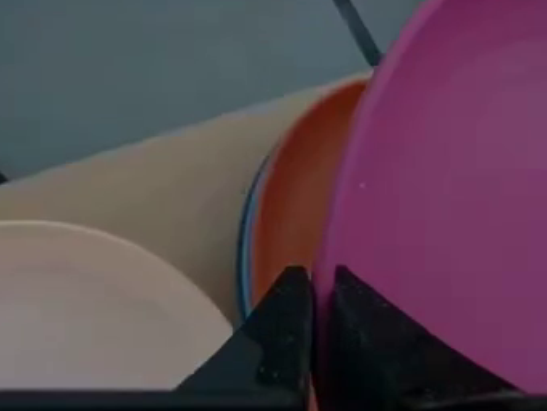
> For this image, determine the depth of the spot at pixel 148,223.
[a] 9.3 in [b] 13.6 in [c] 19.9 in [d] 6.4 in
[a]
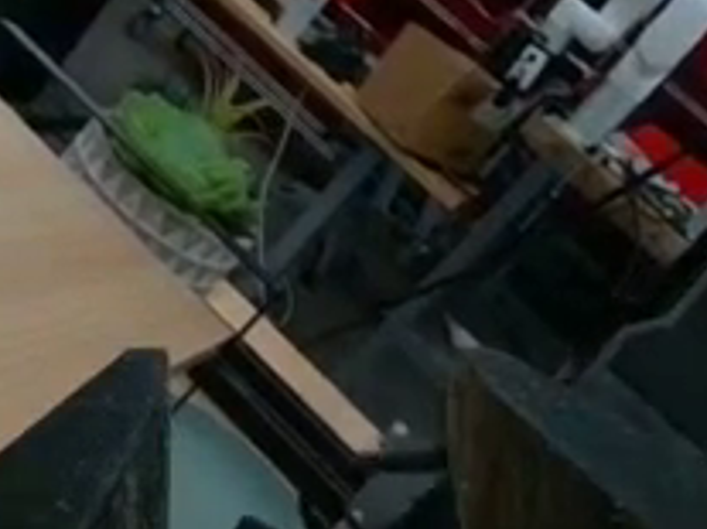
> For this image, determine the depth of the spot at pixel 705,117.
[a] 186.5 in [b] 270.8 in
[a]
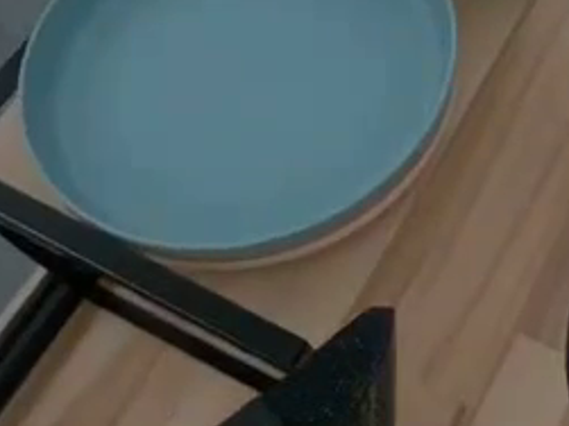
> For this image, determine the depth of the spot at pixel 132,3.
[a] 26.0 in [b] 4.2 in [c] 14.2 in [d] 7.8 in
[c]
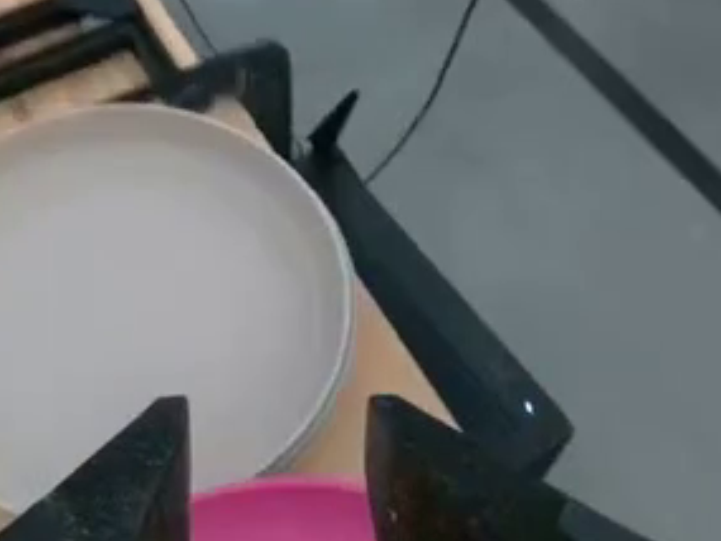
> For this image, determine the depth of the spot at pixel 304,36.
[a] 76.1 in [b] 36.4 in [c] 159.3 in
[a]
